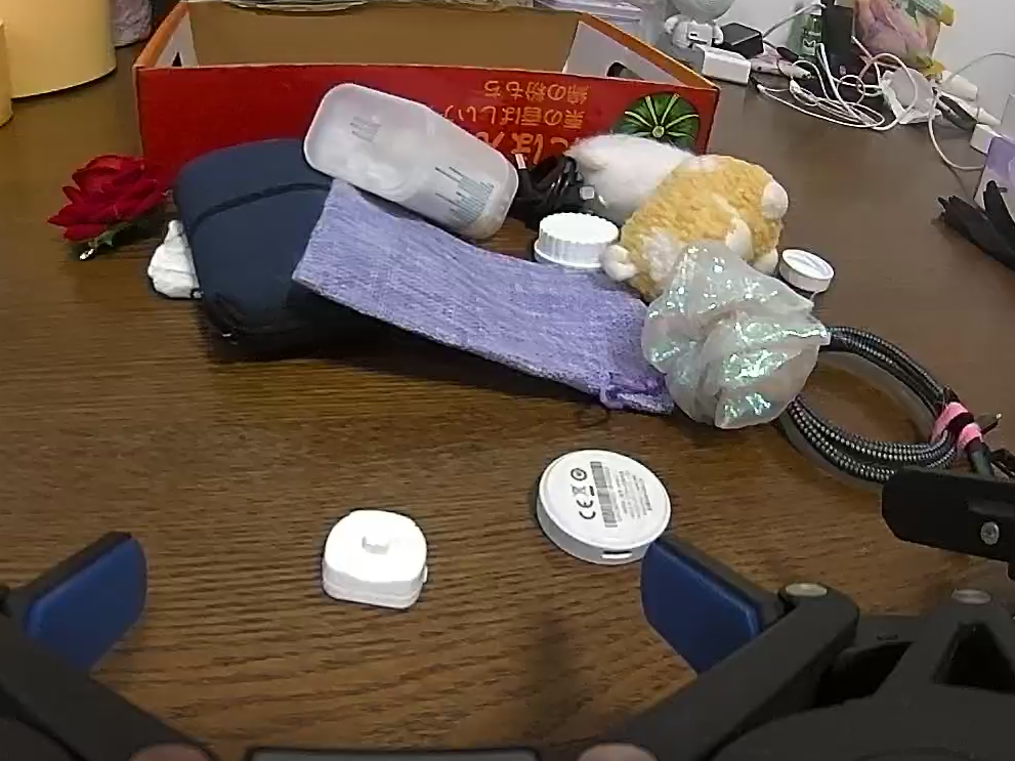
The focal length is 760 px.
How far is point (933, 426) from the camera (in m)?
0.269
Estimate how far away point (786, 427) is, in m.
0.257
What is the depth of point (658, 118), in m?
0.404
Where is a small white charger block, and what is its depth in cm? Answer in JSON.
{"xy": [374, 558], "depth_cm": 19.6}
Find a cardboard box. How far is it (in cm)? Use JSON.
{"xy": [226, 73], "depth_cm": 35.6}
